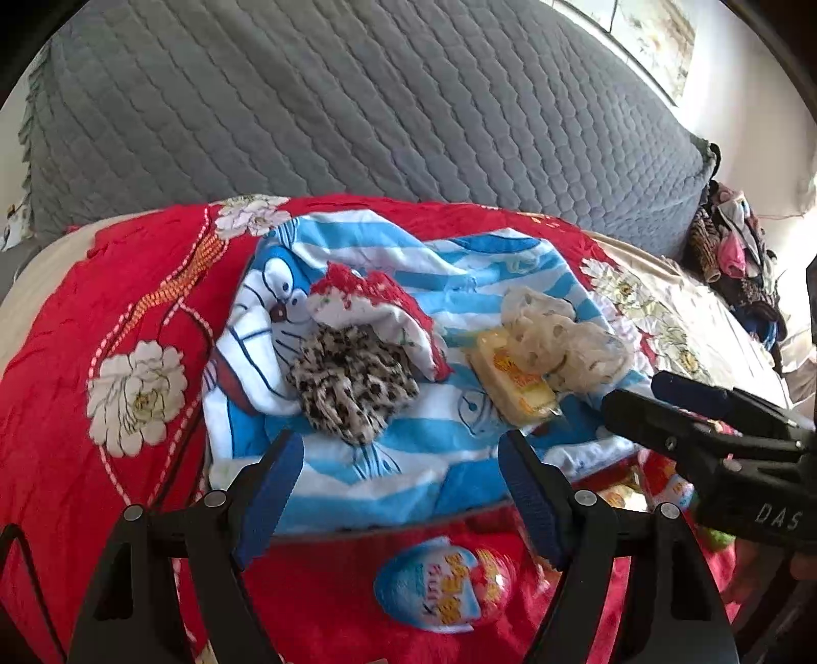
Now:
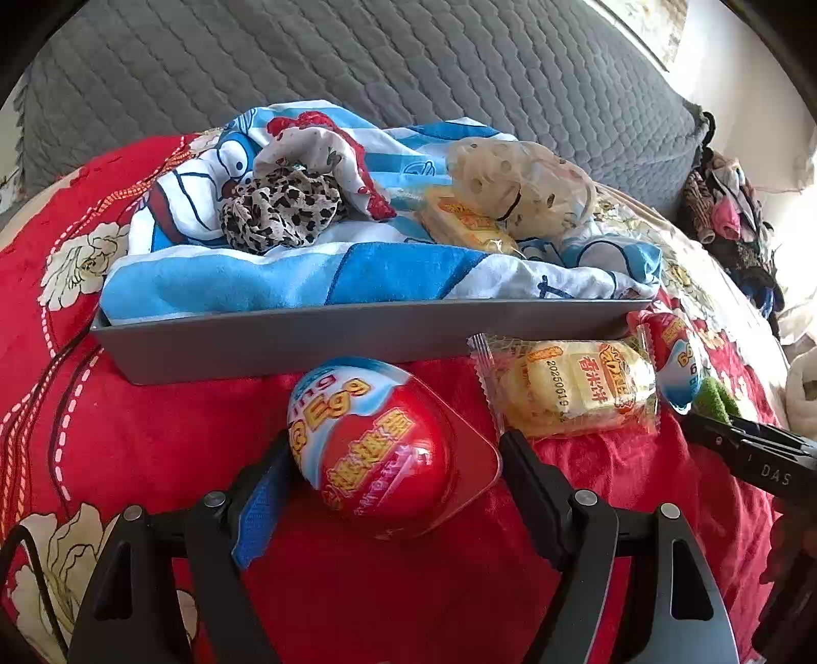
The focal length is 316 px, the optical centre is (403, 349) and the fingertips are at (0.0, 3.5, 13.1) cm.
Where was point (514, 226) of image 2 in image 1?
[558, 384]
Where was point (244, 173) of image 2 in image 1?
[290, 293]
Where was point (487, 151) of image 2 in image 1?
[543, 319]
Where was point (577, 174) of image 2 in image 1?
[621, 344]
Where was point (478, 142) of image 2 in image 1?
[535, 300]
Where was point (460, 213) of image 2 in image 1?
[511, 370]
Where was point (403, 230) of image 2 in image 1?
[459, 383]
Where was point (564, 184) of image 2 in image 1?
[607, 352]
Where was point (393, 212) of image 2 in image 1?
[450, 368]
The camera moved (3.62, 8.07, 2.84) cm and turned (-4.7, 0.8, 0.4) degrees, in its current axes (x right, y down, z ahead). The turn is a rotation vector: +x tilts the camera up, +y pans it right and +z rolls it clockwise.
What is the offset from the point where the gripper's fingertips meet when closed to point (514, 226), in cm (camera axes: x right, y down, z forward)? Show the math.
Match in image 1: (558, 384)
Lens distortion: too large to triangulate
Depth ~ 17.4 cm
Right of the camera ~ 6.8 cm
Down from the camera ~ -7.5 cm
From the fingertips = (right, down, depth) - fingertips = (6.8, -7.5, 17.4) - (0.0, 3.5, 13.1) = (6.8, -11.0, 4.3) cm
Between the fingers? no
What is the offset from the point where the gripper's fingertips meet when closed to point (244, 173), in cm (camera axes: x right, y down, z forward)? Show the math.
Match in image 1: (290, 293)
Lens distortion: too large to triangulate
Depth ~ 20.5 cm
Right of the camera ~ -13.0 cm
Down from the camera ~ -14.4 cm
From the fingertips = (right, down, depth) - fingertips = (-13.0, -14.4, 20.5) - (0.0, 3.5, 13.1) = (-13.0, -17.9, 7.4) cm
Between the fingers? no
